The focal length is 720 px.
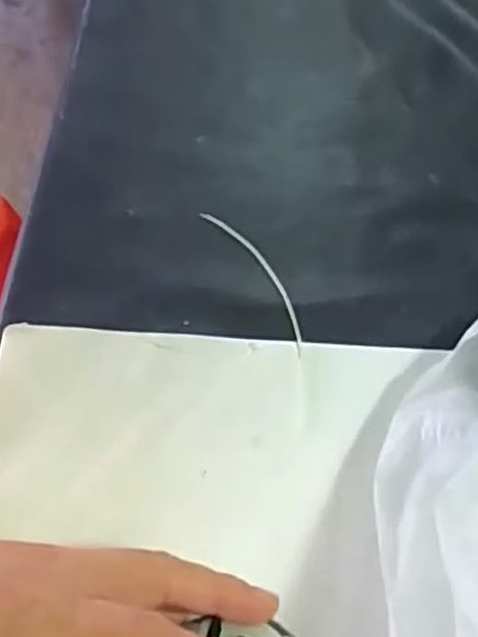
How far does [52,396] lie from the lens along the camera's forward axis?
381mm

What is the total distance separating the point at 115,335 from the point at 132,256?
64 millimetres

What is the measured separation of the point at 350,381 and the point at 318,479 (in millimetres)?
62

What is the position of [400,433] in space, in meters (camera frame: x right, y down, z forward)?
(0.076, 0.053, 0.352)

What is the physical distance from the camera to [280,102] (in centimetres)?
55.4

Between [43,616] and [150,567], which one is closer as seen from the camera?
[43,616]

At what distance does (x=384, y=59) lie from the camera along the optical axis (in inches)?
22.93

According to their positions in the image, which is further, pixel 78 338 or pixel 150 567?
pixel 78 338

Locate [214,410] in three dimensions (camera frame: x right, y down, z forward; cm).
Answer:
(-1.3, 4.8, 38.9)

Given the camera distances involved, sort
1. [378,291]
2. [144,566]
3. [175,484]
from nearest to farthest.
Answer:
[144,566] → [175,484] → [378,291]

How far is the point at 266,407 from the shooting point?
1.286 ft

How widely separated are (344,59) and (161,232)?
238mm

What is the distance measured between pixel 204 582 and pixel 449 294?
236 millimetres

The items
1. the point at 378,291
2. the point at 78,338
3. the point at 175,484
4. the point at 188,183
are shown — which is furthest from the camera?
the point at 188,183

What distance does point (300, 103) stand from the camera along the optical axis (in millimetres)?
551

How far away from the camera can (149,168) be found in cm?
49.3

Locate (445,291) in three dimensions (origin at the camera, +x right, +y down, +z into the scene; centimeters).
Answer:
(12.4, -1.7, 44.5)

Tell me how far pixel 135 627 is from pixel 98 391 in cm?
15.1

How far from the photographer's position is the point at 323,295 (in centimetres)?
44.4

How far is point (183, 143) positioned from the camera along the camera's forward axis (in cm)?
52.1

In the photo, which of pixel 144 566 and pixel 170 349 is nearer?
pixel 144 566

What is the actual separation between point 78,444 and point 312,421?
4.84 inches

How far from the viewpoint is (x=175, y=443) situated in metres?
0.375
